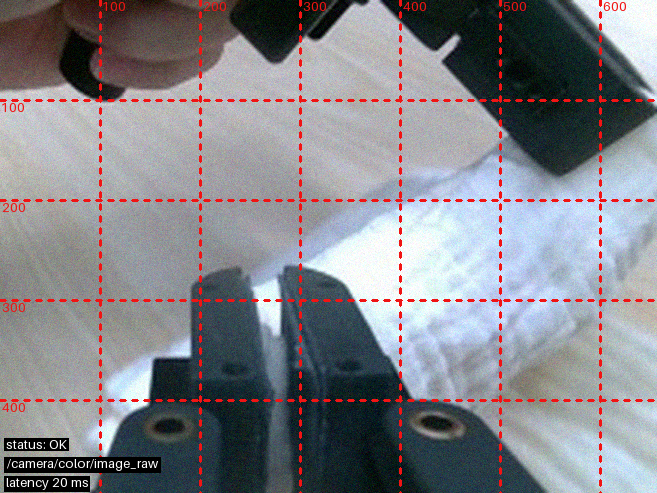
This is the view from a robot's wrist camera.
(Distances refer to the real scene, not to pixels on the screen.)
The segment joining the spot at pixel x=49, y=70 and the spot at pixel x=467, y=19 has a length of 12.5cm.
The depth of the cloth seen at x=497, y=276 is 14.4cm.
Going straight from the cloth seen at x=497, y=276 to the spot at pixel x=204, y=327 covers 7.5cm.
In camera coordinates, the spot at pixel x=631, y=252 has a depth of 15.8cm.
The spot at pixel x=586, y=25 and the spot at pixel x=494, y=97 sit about 2.3cm from each other.
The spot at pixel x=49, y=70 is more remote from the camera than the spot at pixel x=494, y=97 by 3.7cm.
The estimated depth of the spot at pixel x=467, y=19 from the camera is 15.1cm.
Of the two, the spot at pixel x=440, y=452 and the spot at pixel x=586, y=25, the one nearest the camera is the spot at pixel x=440, y=452.
